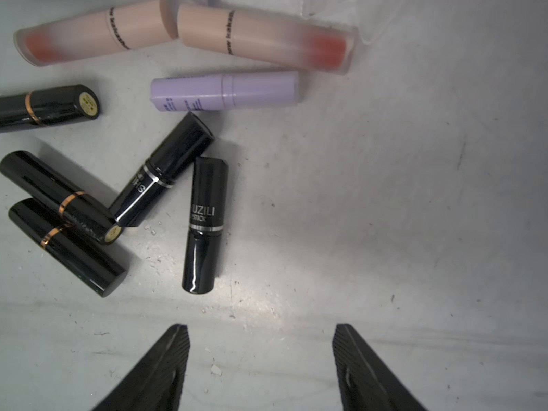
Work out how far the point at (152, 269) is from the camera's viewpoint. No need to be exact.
It's roughly 16 centimeters from the lens.

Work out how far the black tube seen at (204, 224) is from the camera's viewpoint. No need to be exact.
It's roughly 13 centimeters from the lens.

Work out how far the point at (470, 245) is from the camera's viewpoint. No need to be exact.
It's roughly 14 centimeters from the lens.

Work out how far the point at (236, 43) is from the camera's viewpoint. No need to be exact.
It's roughly 12 centimeters from the lens.

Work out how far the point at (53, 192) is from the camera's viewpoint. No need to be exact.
It's roughly 14 centimeters from the lens.

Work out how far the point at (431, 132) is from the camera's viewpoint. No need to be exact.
It's roughly 13 centimeters from the lens.

